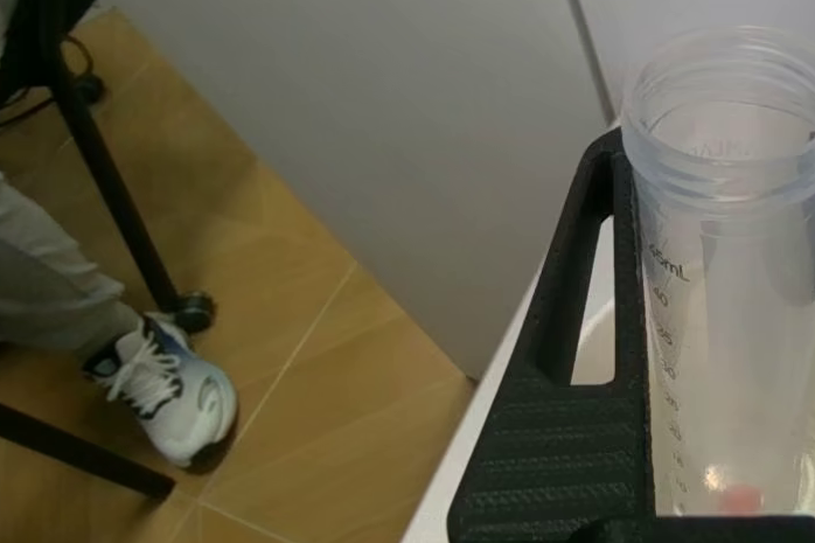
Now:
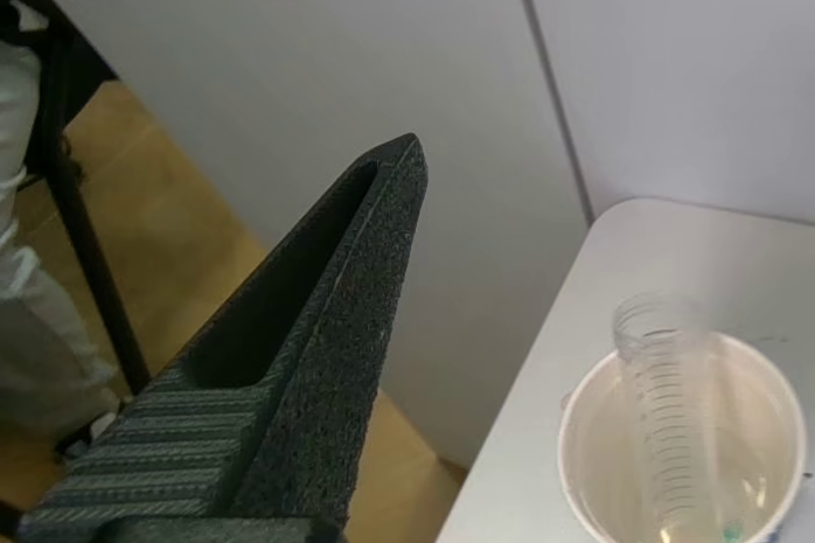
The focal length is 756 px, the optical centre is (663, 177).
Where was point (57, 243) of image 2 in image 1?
[75, 164]
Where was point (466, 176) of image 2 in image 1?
[470, 74]
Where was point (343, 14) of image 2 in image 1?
out of view
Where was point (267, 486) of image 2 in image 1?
on the gripper
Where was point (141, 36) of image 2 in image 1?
out of view
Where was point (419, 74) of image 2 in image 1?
out of view
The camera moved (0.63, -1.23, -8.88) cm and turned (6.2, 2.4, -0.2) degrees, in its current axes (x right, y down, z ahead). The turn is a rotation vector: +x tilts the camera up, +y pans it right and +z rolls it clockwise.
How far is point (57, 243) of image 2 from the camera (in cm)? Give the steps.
Same point in image 1: (75, 164)
Lens distortion: too large to triangulate
Depth by eye ≈ 163.4 cm
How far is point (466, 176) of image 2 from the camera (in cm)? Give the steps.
Same point in image 1: (470, 74)
Lens distortion: small
With the camera's turn undone = (470, 74) rotated by (-6.2, -2.4, 0.2) degrees = (438, 155)
Shift in x = 438 − 466 = -28 px
Pixels from centre = 438 − 663 = -225 px
Depth = (focal length × move right − pixels from centre × move ahead) / shift = (756 × 0.63 − (-225) × (-8.88)) / (-28) = (476.28 − 1998) / (-28) = -1521.72 / (-28) = 54.3 cm
